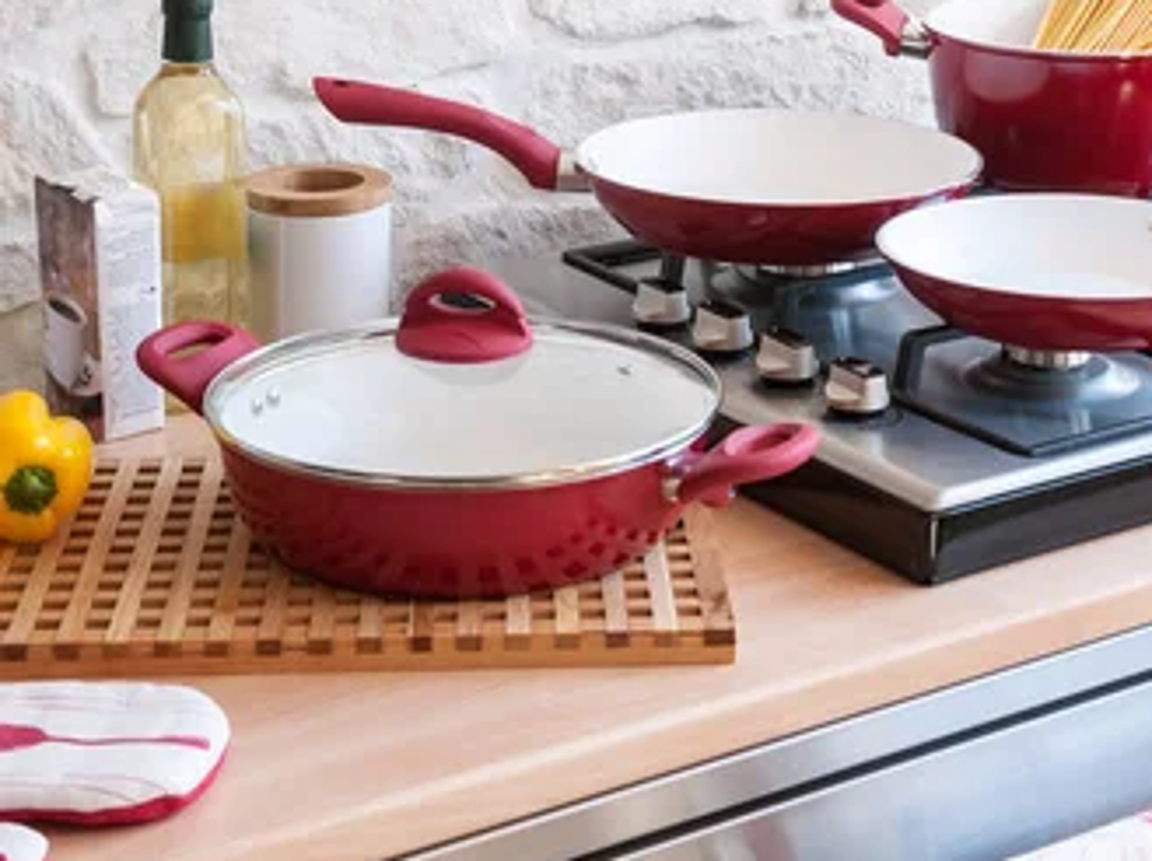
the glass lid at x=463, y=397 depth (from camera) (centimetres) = 201.6
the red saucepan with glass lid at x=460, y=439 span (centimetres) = 35.7
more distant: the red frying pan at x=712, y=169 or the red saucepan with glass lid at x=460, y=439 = red frying pan
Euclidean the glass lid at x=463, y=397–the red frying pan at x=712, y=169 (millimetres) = 414
